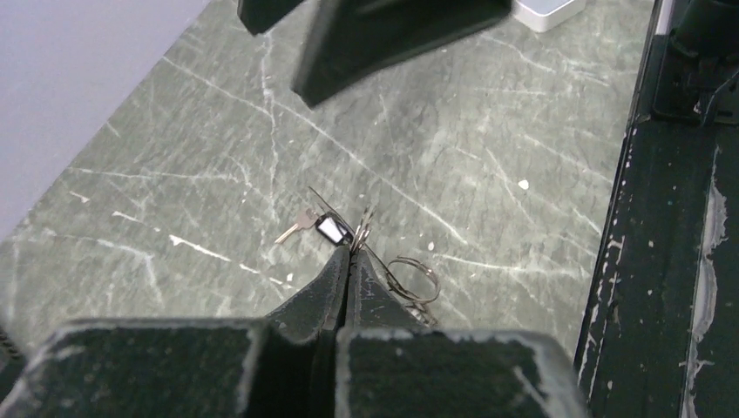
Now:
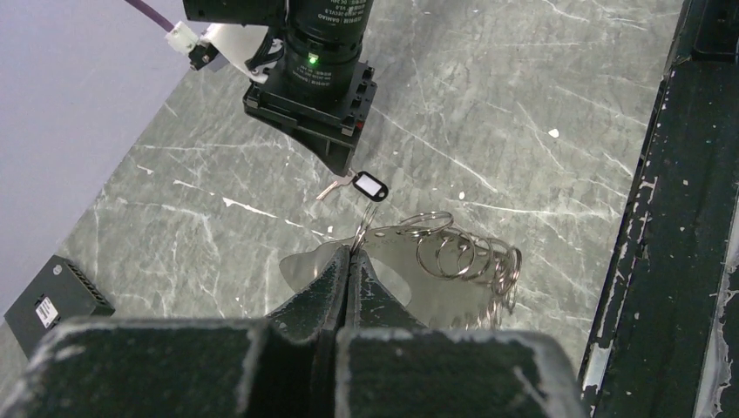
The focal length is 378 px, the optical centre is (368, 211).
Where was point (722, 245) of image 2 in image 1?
[688, 311]
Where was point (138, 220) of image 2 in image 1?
[67, 256]
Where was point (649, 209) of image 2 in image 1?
[618, 270]
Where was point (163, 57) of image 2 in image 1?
[107, 71]
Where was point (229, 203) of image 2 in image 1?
[177, 242]
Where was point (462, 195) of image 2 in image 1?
[431, 246]
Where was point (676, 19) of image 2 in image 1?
[635, 78]
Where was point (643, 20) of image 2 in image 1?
[605, 76]
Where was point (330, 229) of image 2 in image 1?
[290, 277]
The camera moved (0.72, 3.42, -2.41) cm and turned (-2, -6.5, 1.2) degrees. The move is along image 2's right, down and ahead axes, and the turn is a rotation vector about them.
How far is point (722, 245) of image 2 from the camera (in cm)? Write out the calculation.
Match in image 1: (688, 311)
Lens distortion: small
With the camera's turn undone = (688, 311) rotated by (2, 6.5, -1.2) degrees = (769, 300)
Disparity in y = 300 − 245 = 55 px
Pixels from centre = 300 − 211 = 89 px
Depth = (focal length × move down − pixels from centre × move ahead) ÷ disparity = (378 × 3.42 − 89 × (-2.41)) ÷ 55 = (1292.76 − (-214.49)) ÷ 55 = 1507.25 ÷ 55 = 27.4 cm
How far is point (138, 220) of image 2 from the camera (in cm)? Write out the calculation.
Match in image 1: (67, 256)
Lens distortion: small
With the camera's turn undone = (67, 256) rotated by (2, 6.5, -1.2) degrees = (133, 245)
Disparity in y = 245 − 220 = 25 px
Pixels from centre = 245 − 211 = 34 px
Depth = (focal length × move down − pixels from centre × move ahead) ÷ disparity = (378 × 3.42 − 34 × (-2.41)) ÷ 25 = (1292.76 − (-81.94)) ÷ 25 = 1374.7 ÷ 25 = 55.0 cm
